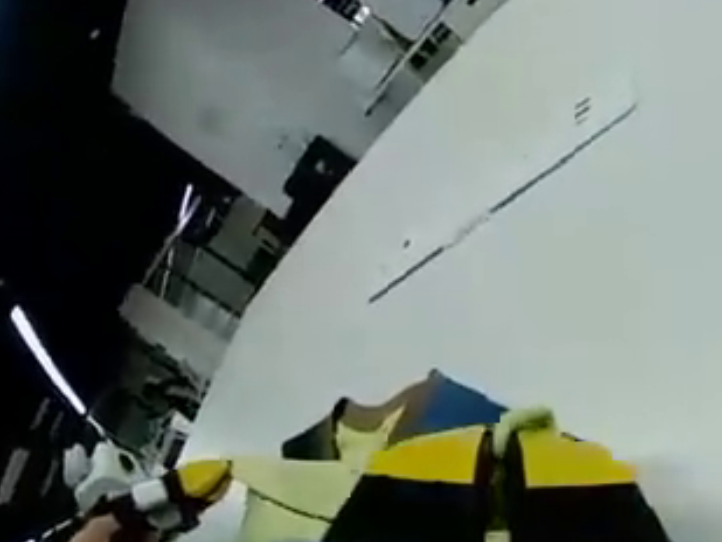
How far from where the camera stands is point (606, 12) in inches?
12.35

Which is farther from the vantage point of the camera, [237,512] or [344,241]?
[344,241]

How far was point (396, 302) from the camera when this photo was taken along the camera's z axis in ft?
1.260

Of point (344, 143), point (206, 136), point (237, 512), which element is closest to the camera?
point (237, 512)

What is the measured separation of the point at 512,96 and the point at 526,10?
0.284 meters

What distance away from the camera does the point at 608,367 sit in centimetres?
14.8

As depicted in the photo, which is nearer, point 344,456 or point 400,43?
point 344,456

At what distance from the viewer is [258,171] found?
3173 mm

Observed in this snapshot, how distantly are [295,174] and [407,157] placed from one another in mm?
2207

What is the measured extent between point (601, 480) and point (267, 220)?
362.3 centimetres

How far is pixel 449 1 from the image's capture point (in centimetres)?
203.5

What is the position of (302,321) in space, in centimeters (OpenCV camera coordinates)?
(-8.4, 7.1, 69.4)

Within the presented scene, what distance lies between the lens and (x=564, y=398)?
162 millimetres

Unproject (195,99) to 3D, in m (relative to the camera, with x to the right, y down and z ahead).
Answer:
(-1.132, -1.050, 2.962)

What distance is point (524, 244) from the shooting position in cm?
24.8

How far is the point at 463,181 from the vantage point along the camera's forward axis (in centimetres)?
39.3

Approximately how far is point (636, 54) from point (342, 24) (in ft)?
10.832

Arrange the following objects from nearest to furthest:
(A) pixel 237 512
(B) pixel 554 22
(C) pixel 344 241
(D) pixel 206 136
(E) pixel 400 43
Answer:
(B) pixel 554 22 → (A) pixel 237 512 → (C) pixel 344 241 → (E) pixel 400 43 → (D) pixel 206 136

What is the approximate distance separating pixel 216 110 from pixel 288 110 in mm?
577

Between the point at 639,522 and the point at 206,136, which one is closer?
the point at 639,522

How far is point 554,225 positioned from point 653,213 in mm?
66

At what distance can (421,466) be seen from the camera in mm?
99

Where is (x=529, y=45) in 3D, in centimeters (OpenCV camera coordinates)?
(17.1, -23.8, 45.9)
